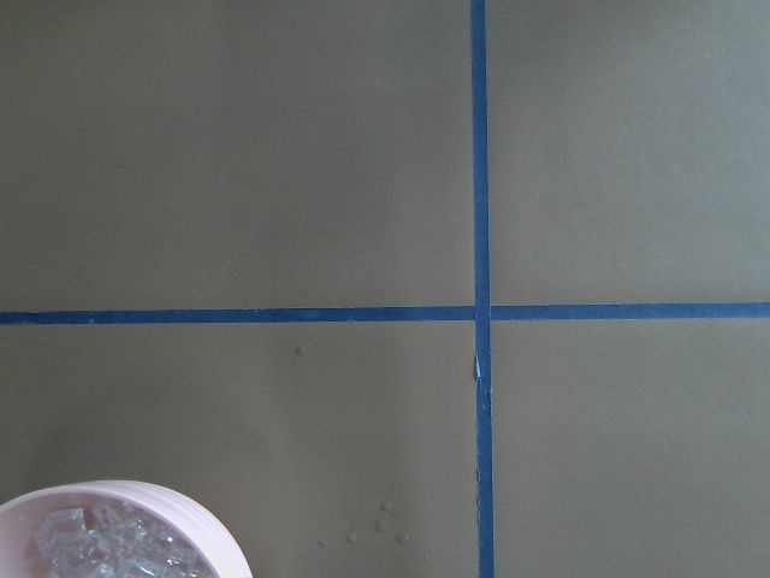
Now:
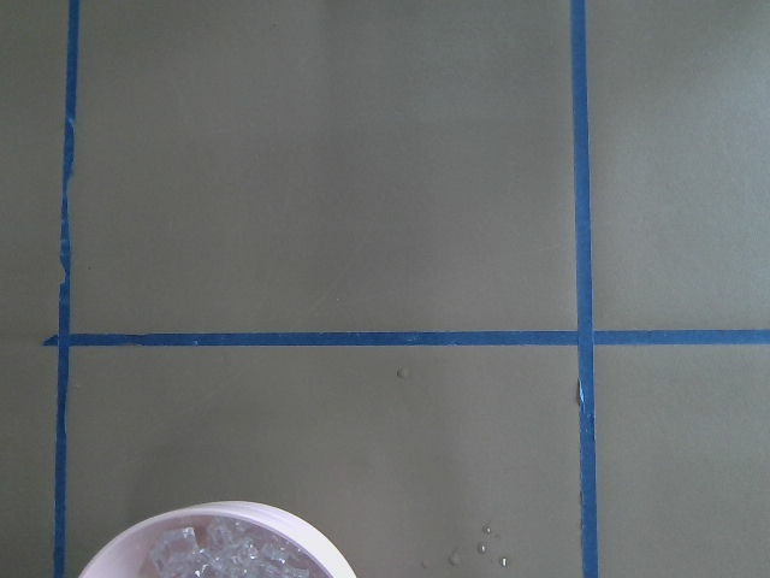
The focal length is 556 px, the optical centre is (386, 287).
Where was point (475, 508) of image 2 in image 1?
[373, 486]
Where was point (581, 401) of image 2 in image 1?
[478, 377]
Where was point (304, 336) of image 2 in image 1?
[202, 313]
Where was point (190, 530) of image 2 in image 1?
[79, 511]
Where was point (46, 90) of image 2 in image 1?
out of view
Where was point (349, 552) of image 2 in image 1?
[246, 532]
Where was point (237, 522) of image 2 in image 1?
[124, 502]
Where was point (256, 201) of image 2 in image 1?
[154, 175]
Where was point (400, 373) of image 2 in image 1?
[298, 350]
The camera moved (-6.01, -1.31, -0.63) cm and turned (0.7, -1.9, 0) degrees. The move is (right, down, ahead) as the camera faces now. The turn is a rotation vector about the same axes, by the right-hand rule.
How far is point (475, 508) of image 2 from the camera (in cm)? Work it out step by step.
In image 1: (373, 486)
Lens distortion: small
Without the rotation = (373, 486) rotated by (-0.7, 1.9, 0) degrees = (391, 494)
Shift in x = 391 − 475 = -84 px
Pixels from centre = 391 − 386 = 5 px
Depth = (focal length × move right − pixels from centre × move ahead) ÷ shift = (556 × (-6.01) − 5 × (-0.63)) ÷ (-84) = (-3341.56 − (-3.15)) ÷ (-84) = -3338.41 ÷ (-84) = 39.7 cm
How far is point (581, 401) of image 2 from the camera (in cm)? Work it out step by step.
In image 1: (478, 377)
Lens distortion: small
Without the rotation = (478, 377) rotated by (-0.7, 1.9, 0) degrees = (497, 385)
Shift in x = 497 − 581 = -84 px
Pixels from centre = 497 − 386 = 111 px
Depth = (focal length × move right − pixels from centre × move ahead) ÷ shift = (556 × (-6.01) − 111 × (-0.63)) ÷ (-84) = (-3341.56 − (-69.93)) ÷ (-84) = -3271.63 ÷ (-84) = 38.9 cm
